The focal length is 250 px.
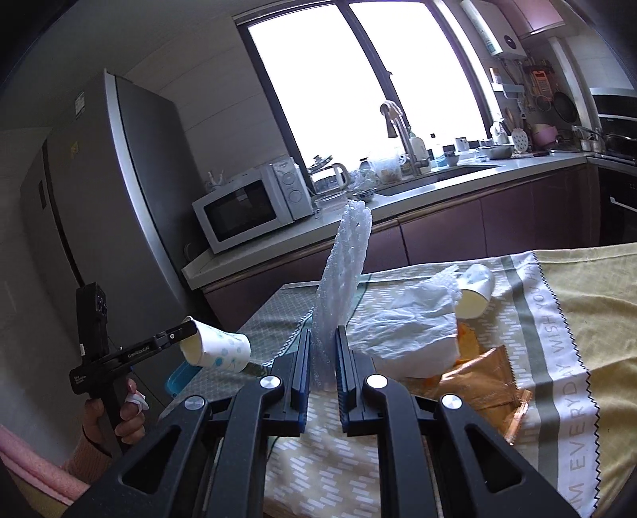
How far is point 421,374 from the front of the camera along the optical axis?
0.213 metres

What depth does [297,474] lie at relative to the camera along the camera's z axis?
18.3 centimetres

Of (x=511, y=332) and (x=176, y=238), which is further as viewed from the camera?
(x=176, y=238)

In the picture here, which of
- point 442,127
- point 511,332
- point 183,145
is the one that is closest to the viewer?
point 511,332

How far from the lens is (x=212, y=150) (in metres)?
1.107

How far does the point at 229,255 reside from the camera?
2.933ft

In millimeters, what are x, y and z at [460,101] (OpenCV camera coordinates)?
(951, -1179, 1131)

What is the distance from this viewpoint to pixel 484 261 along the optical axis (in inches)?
15.08

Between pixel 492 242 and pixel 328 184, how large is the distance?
799 millimetres

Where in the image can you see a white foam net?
(342, 279)

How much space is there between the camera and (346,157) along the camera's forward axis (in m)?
1.263

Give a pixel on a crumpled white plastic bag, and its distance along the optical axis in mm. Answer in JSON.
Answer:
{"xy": [406, 327], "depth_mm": 252}

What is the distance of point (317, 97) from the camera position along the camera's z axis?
113.8 centimetres

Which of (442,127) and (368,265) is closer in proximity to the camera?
(368,265)

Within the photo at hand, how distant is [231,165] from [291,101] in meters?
0.524

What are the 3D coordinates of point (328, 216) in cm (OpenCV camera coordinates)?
(2.9, -20.9, 84.5)

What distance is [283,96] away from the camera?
112.9 centimetres

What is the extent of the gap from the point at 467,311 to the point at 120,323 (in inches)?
43.04

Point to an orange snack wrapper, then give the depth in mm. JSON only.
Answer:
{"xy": [482, 383], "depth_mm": 160}

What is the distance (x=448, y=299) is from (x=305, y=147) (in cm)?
127.6
